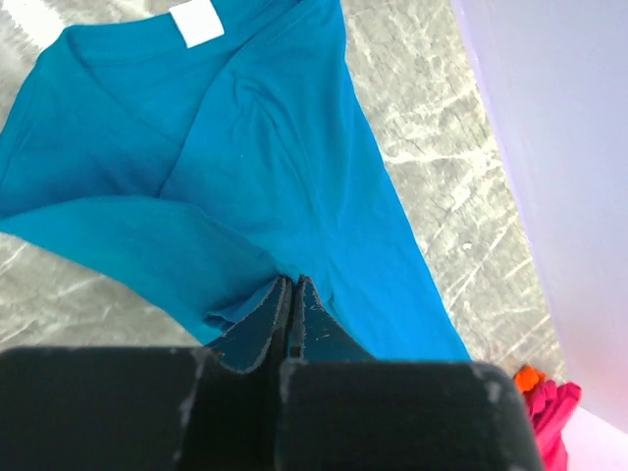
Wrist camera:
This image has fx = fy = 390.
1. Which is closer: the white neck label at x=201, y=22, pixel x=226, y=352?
Pixel x=226, y=352
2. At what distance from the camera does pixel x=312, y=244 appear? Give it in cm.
33.8cm
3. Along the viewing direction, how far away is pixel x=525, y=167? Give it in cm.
43.3cm
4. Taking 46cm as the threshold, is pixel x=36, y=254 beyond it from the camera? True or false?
False
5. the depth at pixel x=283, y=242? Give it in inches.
12.7in
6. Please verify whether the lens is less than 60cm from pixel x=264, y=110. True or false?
True
